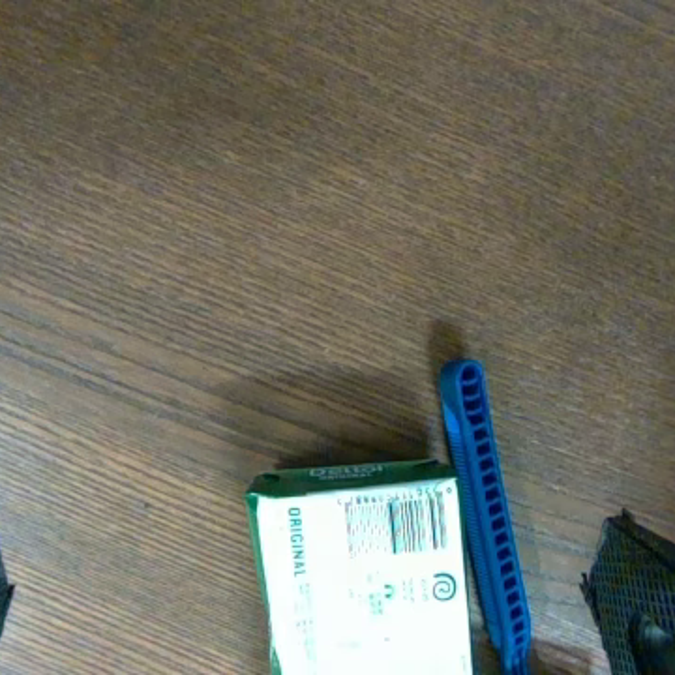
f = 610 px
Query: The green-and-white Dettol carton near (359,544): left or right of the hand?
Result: I'd say right.
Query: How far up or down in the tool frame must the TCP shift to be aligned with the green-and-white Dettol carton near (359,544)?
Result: Move the gripper 43 mm down.
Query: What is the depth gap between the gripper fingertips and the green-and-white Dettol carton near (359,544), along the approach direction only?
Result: Approximately 45 mm.
